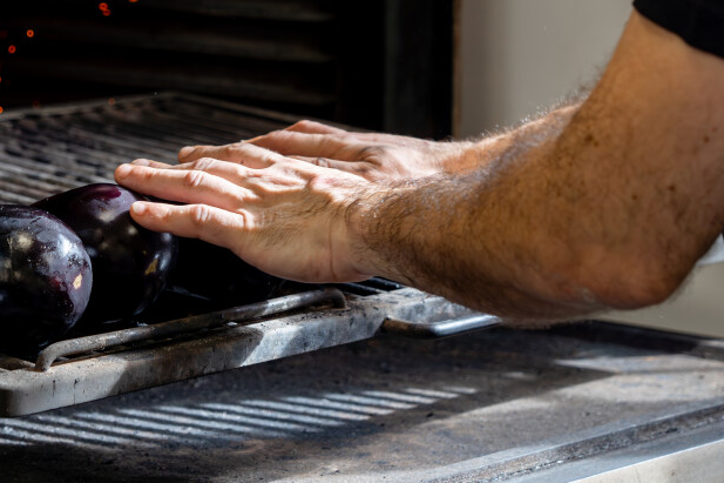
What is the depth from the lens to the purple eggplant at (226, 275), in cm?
247.0
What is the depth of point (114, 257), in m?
2.428
